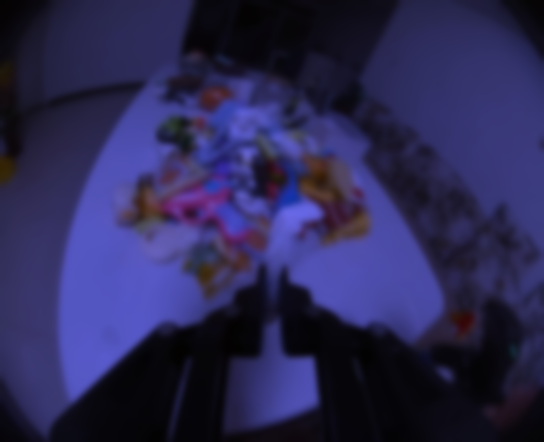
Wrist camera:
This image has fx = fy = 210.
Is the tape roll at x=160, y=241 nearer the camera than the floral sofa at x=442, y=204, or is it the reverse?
the tape roll
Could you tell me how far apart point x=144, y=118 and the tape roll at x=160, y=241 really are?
46cm
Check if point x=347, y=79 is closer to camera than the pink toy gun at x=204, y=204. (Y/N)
N
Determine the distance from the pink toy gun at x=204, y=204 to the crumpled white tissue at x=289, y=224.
18cm
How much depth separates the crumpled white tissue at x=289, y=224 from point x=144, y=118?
33cm
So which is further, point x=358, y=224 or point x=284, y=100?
point x=284, y=100
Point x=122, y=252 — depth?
25cm
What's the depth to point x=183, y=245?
27cm
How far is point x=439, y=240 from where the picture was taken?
113cm
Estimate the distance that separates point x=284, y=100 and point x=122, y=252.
65cm
